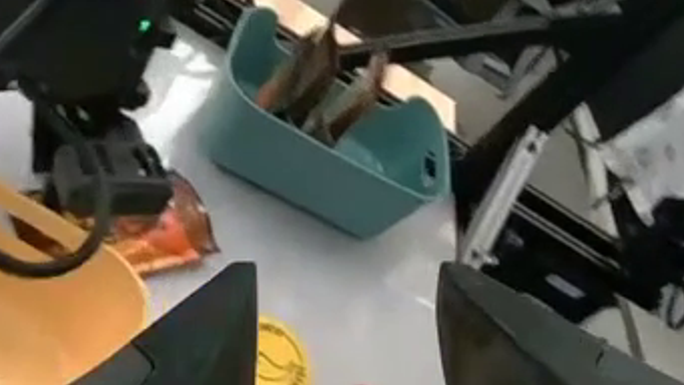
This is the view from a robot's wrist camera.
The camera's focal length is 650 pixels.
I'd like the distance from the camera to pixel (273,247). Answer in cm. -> 50.1 cm
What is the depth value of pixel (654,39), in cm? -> 57.6 cm
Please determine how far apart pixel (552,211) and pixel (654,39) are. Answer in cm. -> 25.1 cm
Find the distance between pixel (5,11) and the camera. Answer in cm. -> 24.6 cm
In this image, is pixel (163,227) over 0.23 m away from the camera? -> yep
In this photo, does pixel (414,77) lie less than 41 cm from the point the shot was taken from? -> nope
